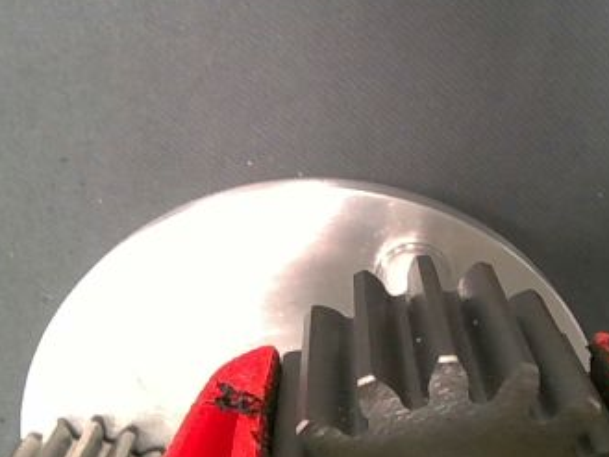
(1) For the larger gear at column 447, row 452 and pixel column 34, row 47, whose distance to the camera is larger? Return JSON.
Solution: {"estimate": "pixel column 34, row 47"}
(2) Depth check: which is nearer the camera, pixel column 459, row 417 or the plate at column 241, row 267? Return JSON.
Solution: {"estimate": "pixel column 459, row 417"}
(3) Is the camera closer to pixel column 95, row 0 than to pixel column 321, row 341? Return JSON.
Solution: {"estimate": false}
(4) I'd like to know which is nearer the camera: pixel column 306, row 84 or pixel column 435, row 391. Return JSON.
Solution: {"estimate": "pixel column 435, row 391"}
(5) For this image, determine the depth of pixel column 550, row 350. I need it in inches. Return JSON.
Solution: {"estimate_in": 3.3}
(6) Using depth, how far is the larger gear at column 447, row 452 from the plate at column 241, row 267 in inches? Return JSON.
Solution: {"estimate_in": 3.5}
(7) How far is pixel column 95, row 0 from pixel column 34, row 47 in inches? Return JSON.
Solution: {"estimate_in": 0.6}
